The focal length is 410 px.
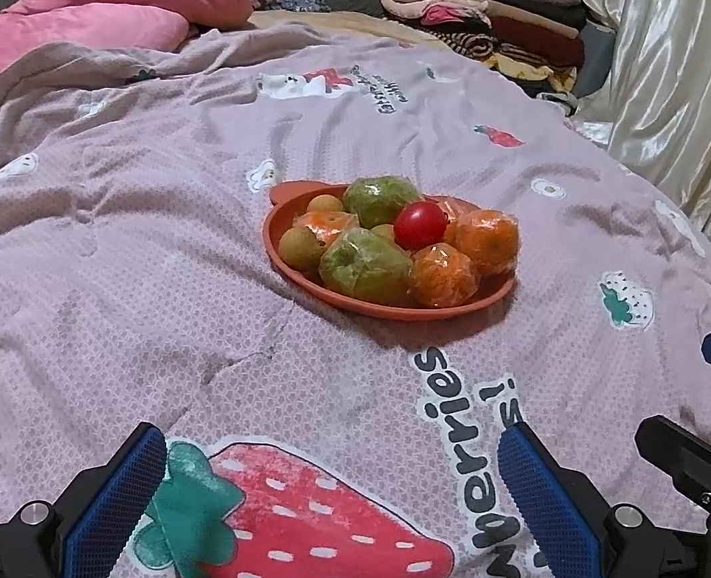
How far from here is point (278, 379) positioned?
17.9 centimetres

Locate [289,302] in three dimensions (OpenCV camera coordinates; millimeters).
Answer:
(-35, 7, 218)

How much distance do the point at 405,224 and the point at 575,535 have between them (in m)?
0.195

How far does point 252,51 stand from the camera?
1.865ft

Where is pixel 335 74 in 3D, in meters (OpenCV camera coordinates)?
(-0.026, -0.325, 0.564)

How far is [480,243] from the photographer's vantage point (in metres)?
0.227

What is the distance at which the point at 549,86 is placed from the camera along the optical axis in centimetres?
152.5

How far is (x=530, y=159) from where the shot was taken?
0.388 metres

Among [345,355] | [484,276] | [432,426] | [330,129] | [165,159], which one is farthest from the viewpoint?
[330,129]

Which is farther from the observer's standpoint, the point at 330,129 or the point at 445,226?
the point at 330,129

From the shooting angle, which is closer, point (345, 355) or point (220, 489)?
point (220, 489)

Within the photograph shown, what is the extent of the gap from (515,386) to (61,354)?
8.76 inches

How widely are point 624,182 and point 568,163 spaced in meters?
0.086

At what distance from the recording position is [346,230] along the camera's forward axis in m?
0.209

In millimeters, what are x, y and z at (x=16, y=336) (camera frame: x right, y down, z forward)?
(-166, 20, 151)

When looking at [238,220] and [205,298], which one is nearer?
[205,298]

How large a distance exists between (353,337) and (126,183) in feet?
0.632

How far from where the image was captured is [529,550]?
5.37 inches

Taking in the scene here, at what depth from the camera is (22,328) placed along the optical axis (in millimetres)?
154

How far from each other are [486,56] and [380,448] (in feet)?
5.602

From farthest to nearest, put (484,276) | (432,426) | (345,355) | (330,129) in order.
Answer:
1. (330,129)
2. (484,276)
3. (345,355)
4. (432,426)

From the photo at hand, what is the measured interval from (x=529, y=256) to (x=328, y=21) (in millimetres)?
1314

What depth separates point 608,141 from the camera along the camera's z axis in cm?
120.8
